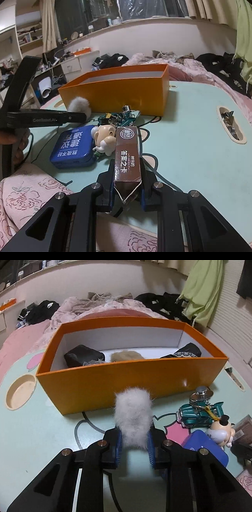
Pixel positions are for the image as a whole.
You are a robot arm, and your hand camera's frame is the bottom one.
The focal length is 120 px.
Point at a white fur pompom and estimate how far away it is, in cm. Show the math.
Location: (133, 415)
Edge pixels: (114, 416), (152, 419)
Span in pixels = sqrt((152 - 114)**2 + (419 - 416)**2) = 38 px
Physical span ~ 3.5 cm
Distance = focal length * physical span / span in pixels = 120 * 3.5 / 38 = 11.1 cm
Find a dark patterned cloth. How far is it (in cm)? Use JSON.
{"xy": [186, 351], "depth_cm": 16.8}
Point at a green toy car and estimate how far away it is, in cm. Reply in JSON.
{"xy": [198, 415], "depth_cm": 11.9}
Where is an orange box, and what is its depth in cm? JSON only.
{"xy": [114, 384], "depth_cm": 10.8}
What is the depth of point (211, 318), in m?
0.757
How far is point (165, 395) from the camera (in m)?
0.154
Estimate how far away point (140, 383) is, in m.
0.118
